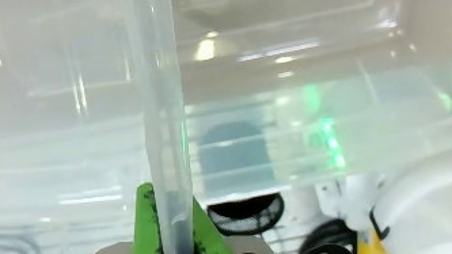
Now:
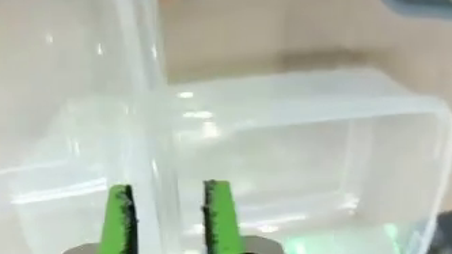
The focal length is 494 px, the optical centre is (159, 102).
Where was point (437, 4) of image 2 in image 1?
out of view
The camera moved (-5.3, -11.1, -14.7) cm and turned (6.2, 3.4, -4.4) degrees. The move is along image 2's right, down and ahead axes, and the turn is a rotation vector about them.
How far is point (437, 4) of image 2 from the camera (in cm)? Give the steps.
In image 1: out of view, so can't triangulate
Depth ≈ 25.3 cm
